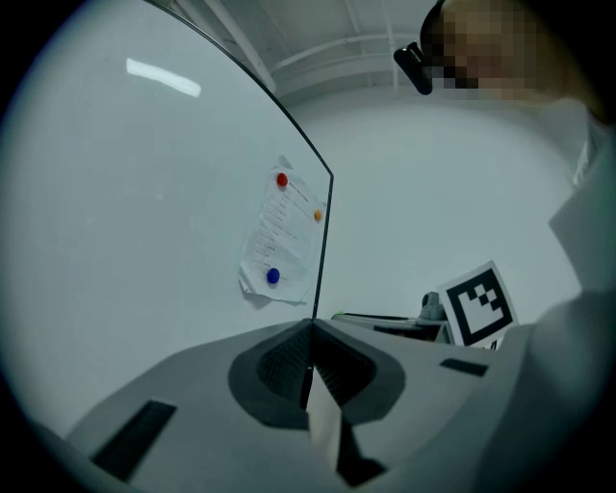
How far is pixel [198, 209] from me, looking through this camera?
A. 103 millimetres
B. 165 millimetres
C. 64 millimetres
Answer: B. 165 millimetres
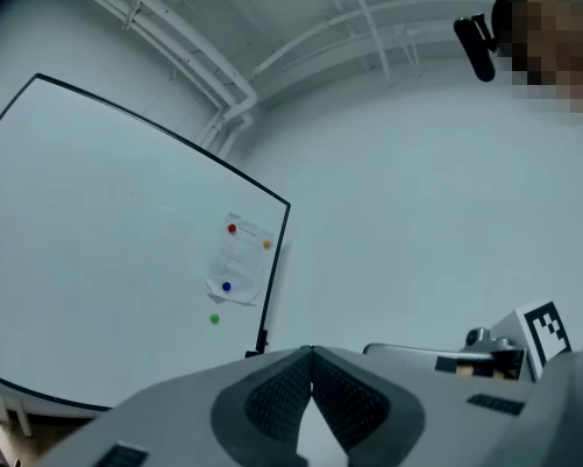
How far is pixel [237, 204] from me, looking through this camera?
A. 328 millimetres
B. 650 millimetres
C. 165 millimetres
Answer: B. 650 millimetres
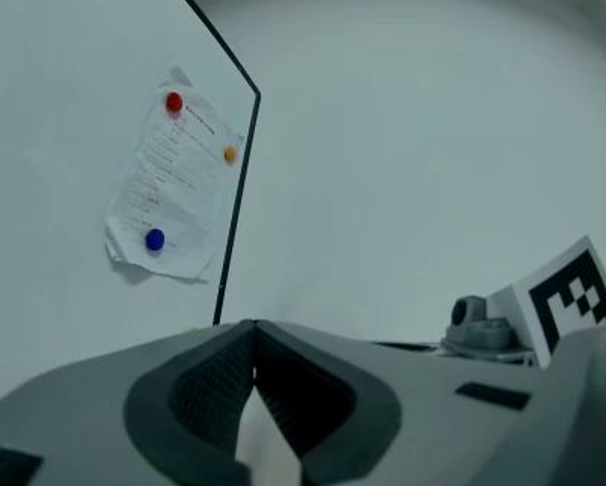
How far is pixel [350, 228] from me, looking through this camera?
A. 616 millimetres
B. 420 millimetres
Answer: A. 616 millimetres
